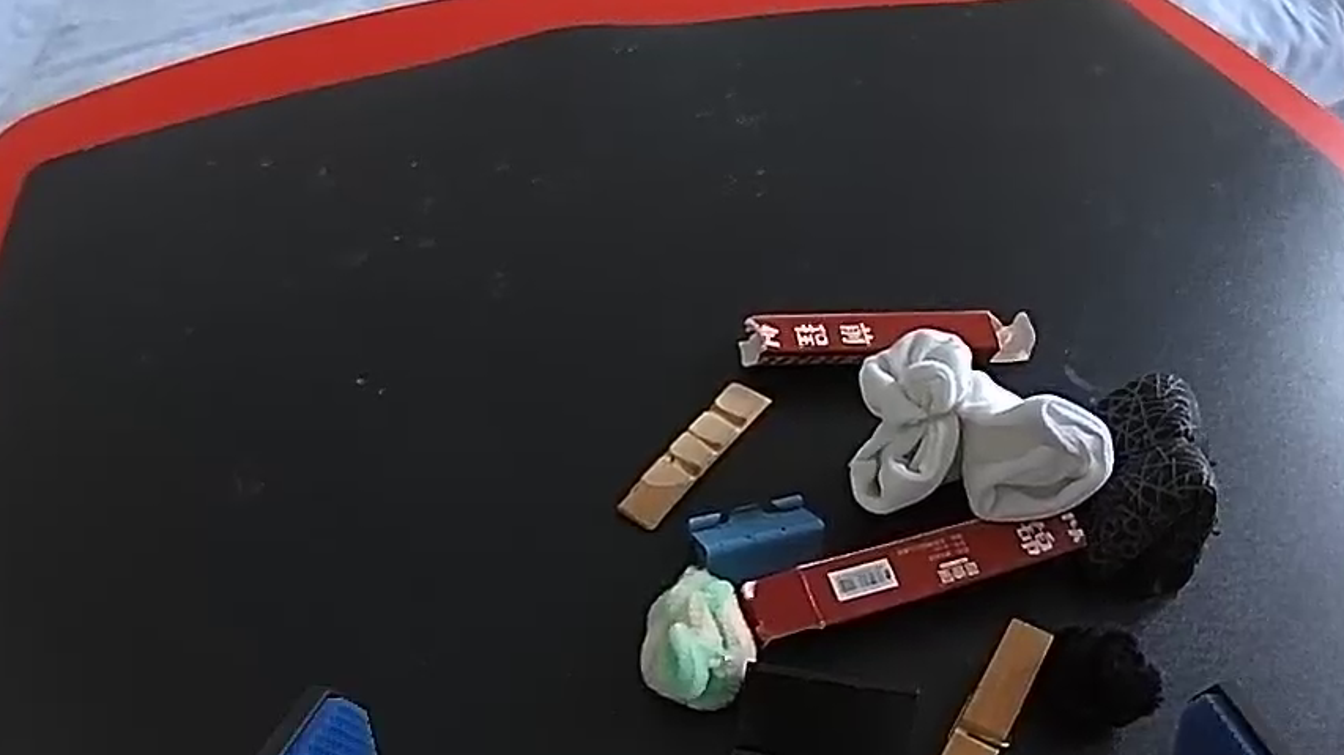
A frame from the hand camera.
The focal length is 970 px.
Across the image, toward the green wad at (x=694, y=637), which way does the black patterned sock at (x=1150, y=476) need to go? Left or right?
Answer: Left
Seen from the wrist camera, is moving the white sock at (x=977, y=429) toward the green wad at (x=694, y=637) a move to the right or to the left?
Answer: Left
Does the green wad at (x=694, y=637) have a width larger than 5 cm? (Y/N)
Answer: N
If the robot picked up the green wad at (x=694, y=637) and carried it over to the black patterned sock at (x=1150, y=476), would it move up or down in the image?
Answer: Up
